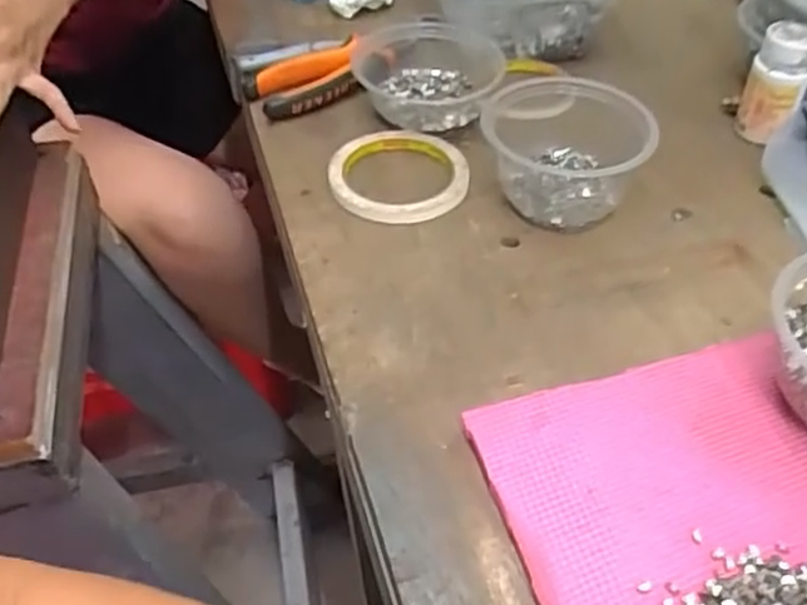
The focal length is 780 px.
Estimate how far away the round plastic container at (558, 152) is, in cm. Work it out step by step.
Opposite edges: (481, 129), (659, 129)
Physical size ~ 12.6 cm
Apparent size = 659 - 481 = 178 px
Depth = focal length * physical size / apparent size = 780 * 12.6 / 178 = 55.2 cm
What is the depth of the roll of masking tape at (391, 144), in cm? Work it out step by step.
Opposite edges: (327, 177), (469, 177)
Physical size ~ 10.2 cm
Apparent size = 469 - 327 = 142 px
Depth = focal length * physical size / apparent size = 780 * 10.2 / 142 = 56.0 cm
